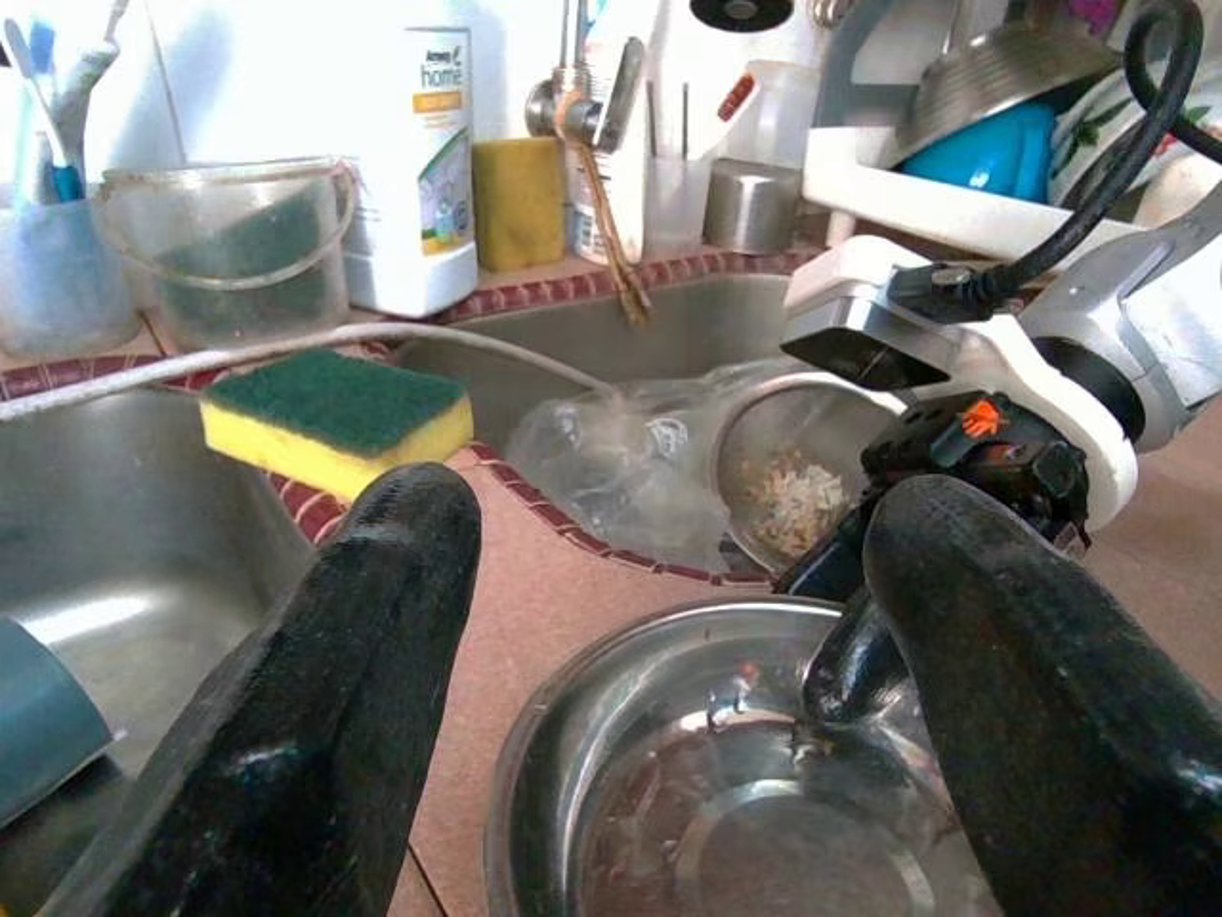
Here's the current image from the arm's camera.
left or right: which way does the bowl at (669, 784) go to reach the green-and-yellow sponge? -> left
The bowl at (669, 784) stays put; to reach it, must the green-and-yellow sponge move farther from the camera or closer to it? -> closer
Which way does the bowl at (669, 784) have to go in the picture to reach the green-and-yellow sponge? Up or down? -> up
